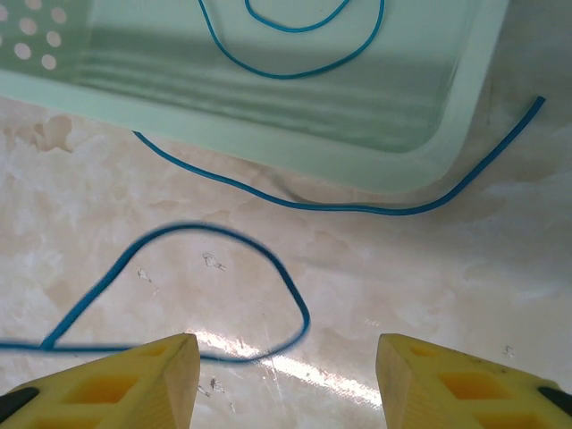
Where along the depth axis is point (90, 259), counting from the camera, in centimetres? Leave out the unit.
23.8
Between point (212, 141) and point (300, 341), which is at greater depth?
point (300, 341)
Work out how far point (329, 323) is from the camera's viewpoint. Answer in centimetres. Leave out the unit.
17.8
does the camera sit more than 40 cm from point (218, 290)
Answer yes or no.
No.
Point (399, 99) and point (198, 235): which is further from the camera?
point (198, 235)
